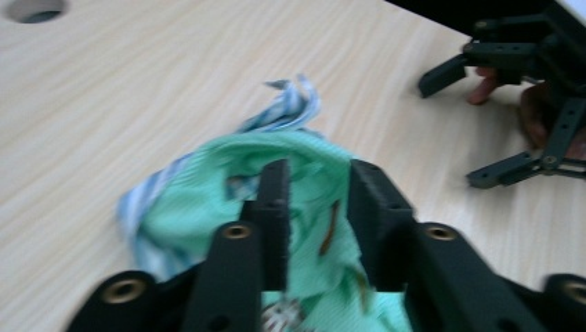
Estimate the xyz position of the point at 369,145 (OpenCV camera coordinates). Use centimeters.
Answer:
(6.1, -1.5, 23.5)

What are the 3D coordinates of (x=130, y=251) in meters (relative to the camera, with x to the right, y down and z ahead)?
(-0.091, 0.049, 0.169)

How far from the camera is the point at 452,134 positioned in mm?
254

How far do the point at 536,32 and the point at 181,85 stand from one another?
272 mm

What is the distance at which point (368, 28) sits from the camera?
325mm

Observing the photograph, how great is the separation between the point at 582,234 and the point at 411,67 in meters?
0.192

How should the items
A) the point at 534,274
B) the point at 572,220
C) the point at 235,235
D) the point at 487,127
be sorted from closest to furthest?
the point at 235,235 → the point at 534,274 → the point at 572,220 → the point at 487,127

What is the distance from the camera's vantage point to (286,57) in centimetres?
28.0

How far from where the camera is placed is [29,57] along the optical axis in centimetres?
23.8

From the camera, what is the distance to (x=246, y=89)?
0.251 meters

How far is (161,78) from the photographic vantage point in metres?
0.244

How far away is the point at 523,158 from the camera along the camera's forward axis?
7.67 inches

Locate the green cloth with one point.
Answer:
(304, 159)

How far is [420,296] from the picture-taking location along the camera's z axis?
0.222 feet

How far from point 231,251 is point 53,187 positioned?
180 mm

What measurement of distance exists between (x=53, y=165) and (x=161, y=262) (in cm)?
10.2

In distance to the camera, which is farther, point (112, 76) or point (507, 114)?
point (507, 114)

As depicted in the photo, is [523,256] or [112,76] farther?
[112,76]
